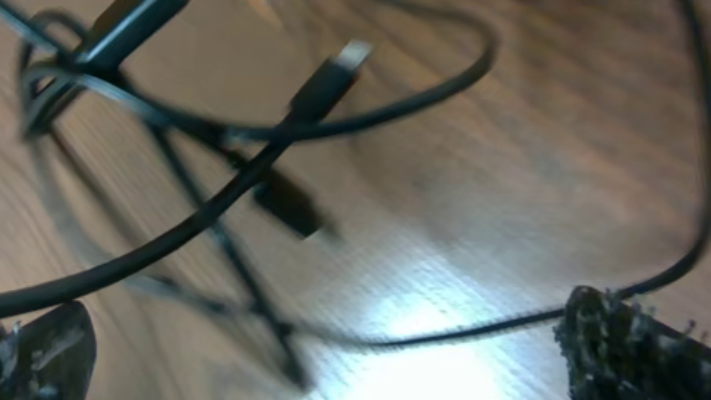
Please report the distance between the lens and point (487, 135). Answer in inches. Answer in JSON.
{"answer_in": 9.0}

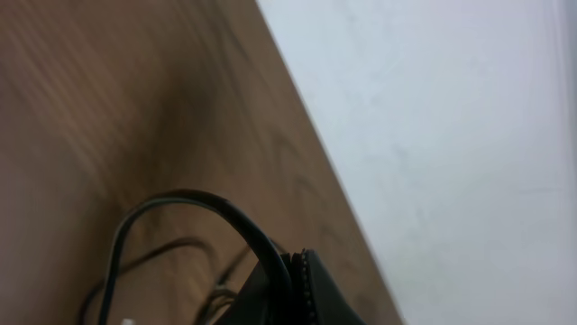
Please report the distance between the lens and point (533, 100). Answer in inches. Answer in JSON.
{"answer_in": 13.6}

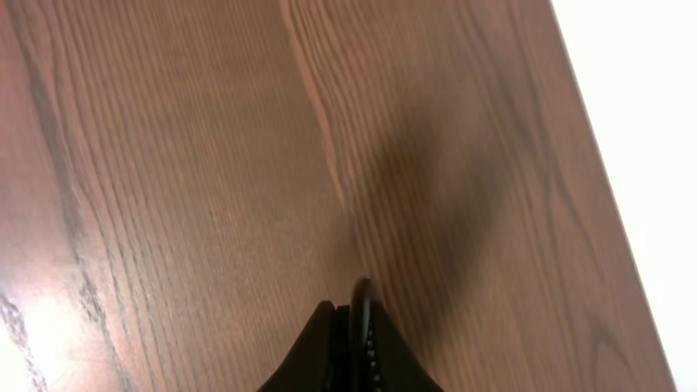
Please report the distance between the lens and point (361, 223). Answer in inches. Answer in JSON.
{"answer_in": 12.5}

